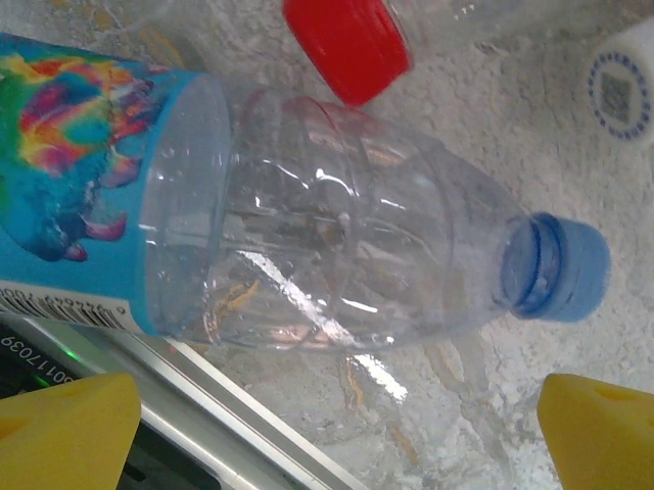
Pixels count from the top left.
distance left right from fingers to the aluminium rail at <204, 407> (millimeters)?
Left by 59 mm.
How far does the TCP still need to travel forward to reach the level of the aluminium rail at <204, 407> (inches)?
About 2.4 in.
